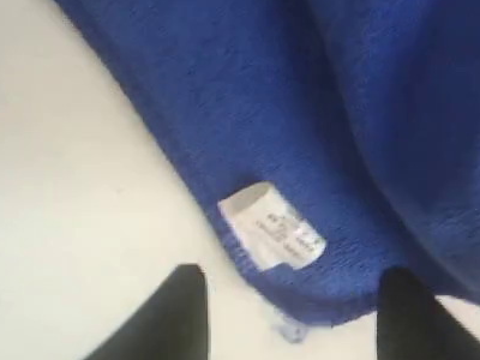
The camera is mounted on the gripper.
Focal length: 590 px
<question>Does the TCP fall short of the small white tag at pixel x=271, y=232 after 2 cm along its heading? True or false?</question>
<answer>true</answer>
